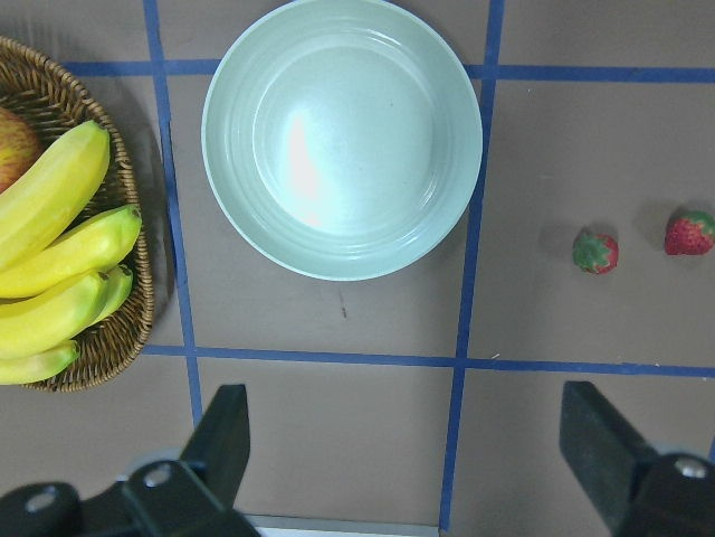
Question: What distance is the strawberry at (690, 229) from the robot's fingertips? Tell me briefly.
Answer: Distance from the fingertips to the strawberry at (690, 229): 12.5 inches.

